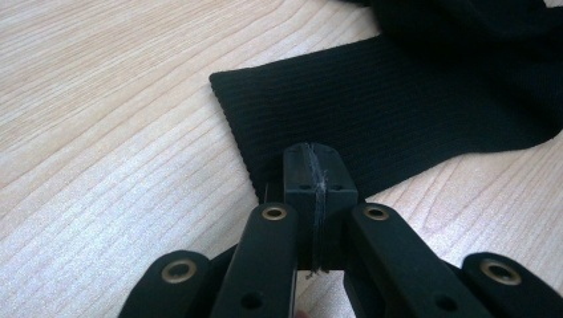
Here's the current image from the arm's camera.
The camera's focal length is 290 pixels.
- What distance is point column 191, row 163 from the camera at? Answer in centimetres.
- approx. 11.6 cm
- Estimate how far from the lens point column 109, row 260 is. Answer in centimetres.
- approx. 9.9 cm
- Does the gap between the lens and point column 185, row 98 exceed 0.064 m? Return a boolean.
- true
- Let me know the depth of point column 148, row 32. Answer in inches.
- approx. 5.7 in
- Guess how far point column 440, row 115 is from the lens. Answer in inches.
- approx. 4.8 in
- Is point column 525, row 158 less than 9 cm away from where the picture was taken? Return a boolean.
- false
